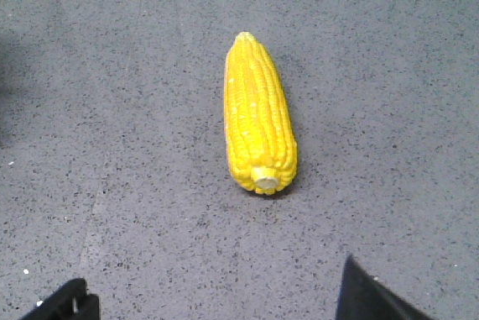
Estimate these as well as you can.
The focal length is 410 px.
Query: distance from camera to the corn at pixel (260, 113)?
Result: 30.2 centimeters
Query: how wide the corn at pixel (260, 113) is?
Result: 4.9 centimeters
